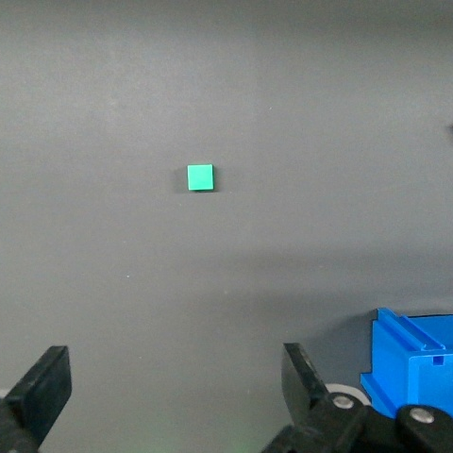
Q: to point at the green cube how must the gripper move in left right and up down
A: Right 10 mm and up 110 mm
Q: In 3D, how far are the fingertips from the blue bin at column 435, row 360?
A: 413 mm
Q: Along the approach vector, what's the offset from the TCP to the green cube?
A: 378 mm
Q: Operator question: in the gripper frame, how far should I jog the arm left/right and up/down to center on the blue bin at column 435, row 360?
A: Right 294 mm and down 119 mm
